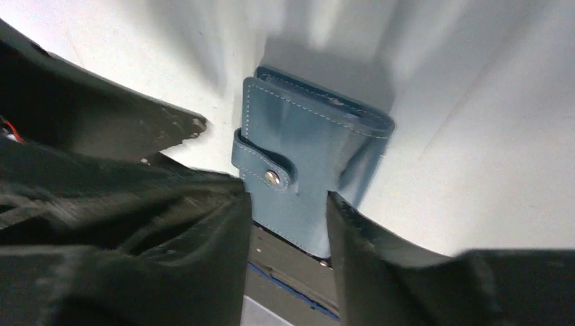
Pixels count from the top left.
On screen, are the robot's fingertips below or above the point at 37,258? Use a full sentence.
In the 2D image, the robot's fingertips are above the point at 37,258.
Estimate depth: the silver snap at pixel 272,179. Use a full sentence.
The range from the camera to the silver snap at pixel 272,179 is 6.6 in.
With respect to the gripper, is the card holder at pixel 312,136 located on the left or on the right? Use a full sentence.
Horizontally, the card holder is offset from the gripper to the right.
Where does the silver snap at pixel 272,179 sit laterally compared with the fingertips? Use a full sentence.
The left/right displacement of the silver snap at pixel 272,179 relative to the tool tip is 0.4 in to the left.
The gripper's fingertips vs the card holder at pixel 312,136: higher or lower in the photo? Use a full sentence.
In the photo, the gripper's fingertips appear lower than the card holder at pixel 312,136.
